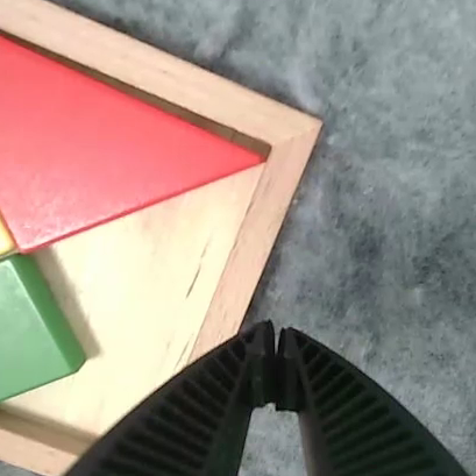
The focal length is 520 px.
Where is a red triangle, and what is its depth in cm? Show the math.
Location: (71, 153)
Edge pixels: (19, 248), (97, 80)
Size in the image = √((97 - 19)² + (248 - 80)²) = 185 px
True size ≈ 4.8 cm
Depth = focal length × true size / size in the image = 520 × 4.8 / 185 = 13.5 cm
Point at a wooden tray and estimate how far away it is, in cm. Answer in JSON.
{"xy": [154, 286], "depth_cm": 15.1}
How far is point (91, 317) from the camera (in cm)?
15.2
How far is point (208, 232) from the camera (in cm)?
14.8
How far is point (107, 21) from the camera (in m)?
0.139
